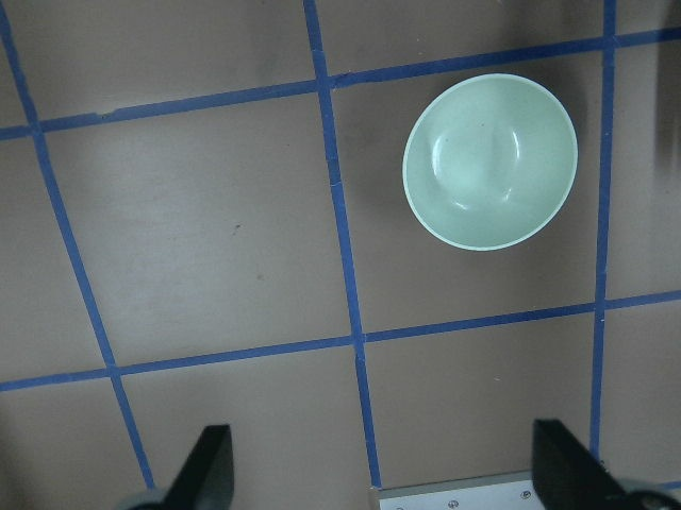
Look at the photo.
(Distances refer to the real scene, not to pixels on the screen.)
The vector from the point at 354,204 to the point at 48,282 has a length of 29.1cm.
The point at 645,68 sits 41.2cm from the camera.
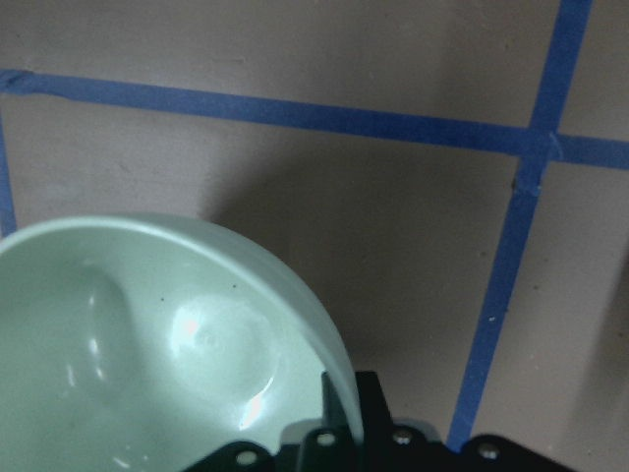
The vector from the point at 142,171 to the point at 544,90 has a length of 17.1cm.
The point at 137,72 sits 19.5cm from the camera.
